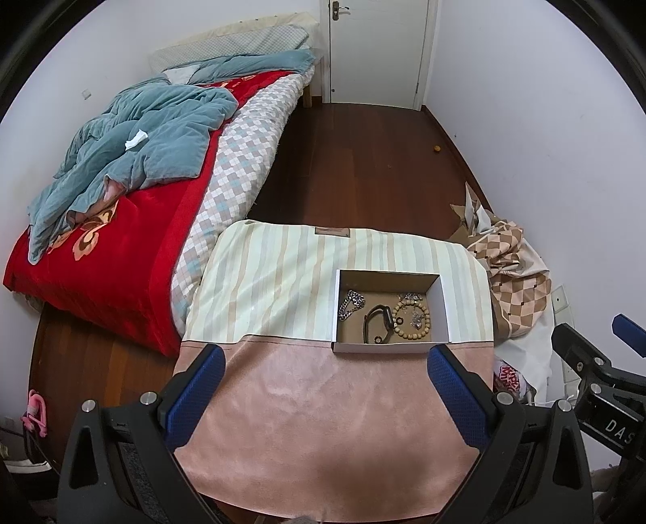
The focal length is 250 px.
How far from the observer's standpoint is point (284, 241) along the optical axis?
51.4cm

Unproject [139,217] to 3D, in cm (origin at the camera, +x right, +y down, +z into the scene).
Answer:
(-47.9, -14.7, 49.8)

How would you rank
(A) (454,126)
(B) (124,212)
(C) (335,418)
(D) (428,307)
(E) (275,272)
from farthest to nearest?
(A) (454,126) > (B) (124,212) > (E) (275,272) > (D) (428,307) > (C) (335,418)

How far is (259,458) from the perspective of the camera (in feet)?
0.996

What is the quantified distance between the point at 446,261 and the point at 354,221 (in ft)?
2.334

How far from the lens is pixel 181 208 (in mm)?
504

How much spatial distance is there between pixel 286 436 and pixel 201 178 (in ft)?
2.088

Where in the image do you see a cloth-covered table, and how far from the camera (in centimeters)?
(323, 423), 33.9 centimeters

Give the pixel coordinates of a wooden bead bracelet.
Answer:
(411,320)

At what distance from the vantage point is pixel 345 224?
113.5cm

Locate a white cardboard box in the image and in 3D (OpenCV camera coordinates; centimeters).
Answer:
[440, 305], at (19.3, 5.4, 37.8)

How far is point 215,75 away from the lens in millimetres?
1238

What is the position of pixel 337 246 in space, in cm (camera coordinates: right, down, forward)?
(2.7, -5.6, 50.2)

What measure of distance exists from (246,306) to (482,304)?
46.5 cm

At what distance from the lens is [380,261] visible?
490mm

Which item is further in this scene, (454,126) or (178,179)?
(454,126)

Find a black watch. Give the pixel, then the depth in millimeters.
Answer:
(378, 323), 423 millimeters

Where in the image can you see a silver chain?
(350, 304)

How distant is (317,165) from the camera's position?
1.375 meters

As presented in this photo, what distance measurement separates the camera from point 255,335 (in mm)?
387

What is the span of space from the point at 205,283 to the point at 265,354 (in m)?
0.193

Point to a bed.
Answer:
[134, 225]

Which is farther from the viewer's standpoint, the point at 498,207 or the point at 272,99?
the point at 498,207
